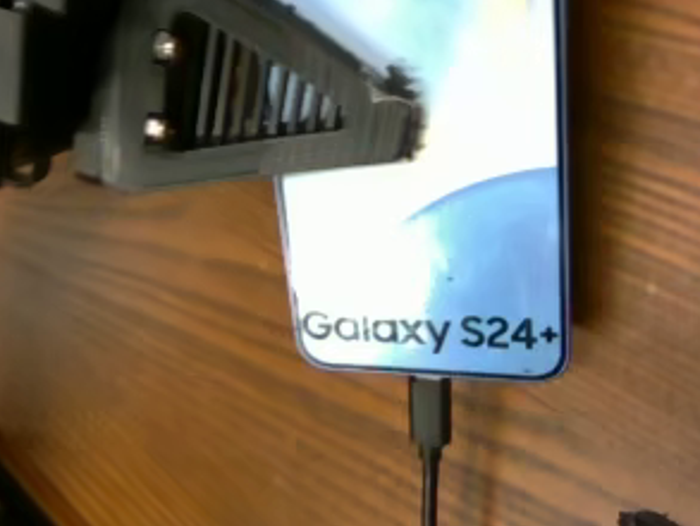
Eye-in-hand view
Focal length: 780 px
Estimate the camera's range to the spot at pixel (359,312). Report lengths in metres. Approximately 0.216 m.
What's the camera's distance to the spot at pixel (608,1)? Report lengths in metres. 0.215 m or so.
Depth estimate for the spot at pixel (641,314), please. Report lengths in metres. It's 0.215 m away.
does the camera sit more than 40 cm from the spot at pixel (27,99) No.
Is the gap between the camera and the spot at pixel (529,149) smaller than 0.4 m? Yes.
